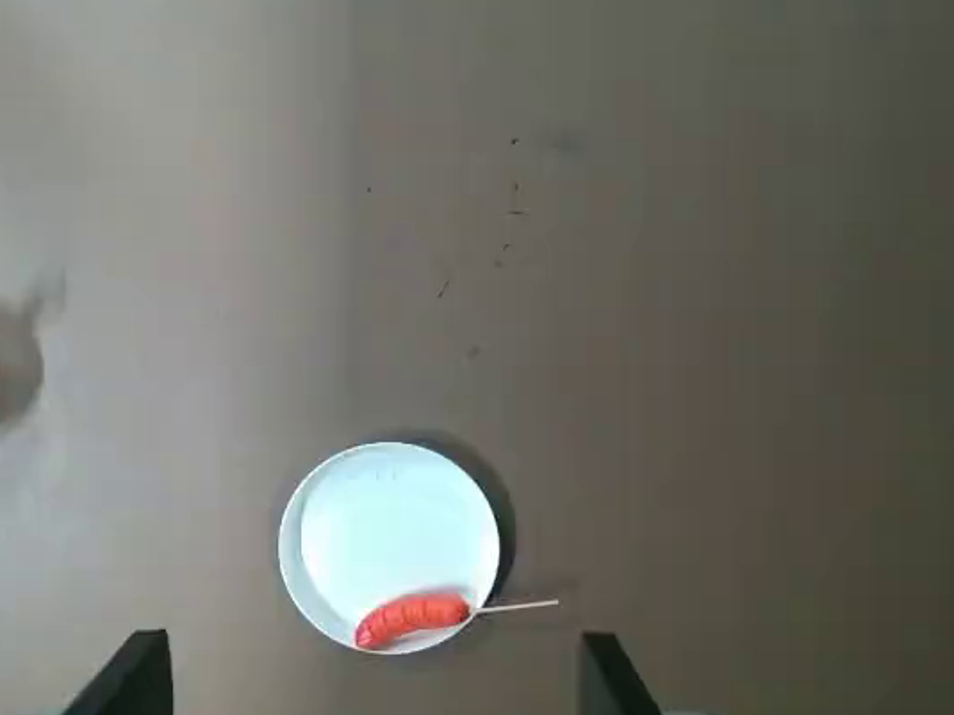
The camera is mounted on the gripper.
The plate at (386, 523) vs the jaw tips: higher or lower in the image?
higher

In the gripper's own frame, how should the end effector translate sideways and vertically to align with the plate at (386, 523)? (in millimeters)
left: 20, down: 101

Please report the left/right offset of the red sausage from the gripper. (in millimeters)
right: 10

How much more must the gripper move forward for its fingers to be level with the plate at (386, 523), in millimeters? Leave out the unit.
420

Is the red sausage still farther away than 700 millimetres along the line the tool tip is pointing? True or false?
false

